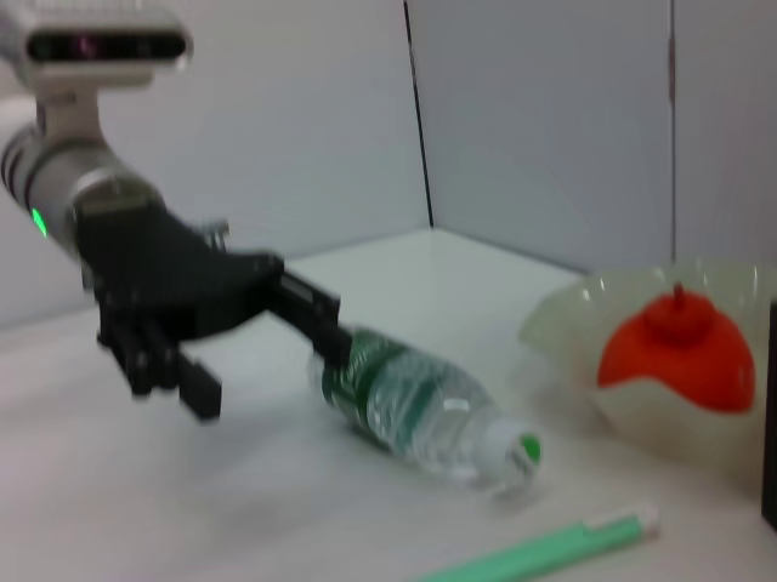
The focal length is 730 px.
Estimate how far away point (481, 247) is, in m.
0.84
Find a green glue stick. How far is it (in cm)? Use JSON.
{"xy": [545, 553], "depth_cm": 33.0}
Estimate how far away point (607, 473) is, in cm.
39.7
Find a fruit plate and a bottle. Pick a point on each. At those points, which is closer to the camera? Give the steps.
Fruit plate: at (566, 327), depth ≈ 48.5 cm
Bottle: at (418, 405), depth ≈ 40.4 cm
Comparison: 40.4 < 48.5
Closer to the camera: bottle
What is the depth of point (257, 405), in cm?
52.7
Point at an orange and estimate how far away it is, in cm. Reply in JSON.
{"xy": [674, 353], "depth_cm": 41.7}
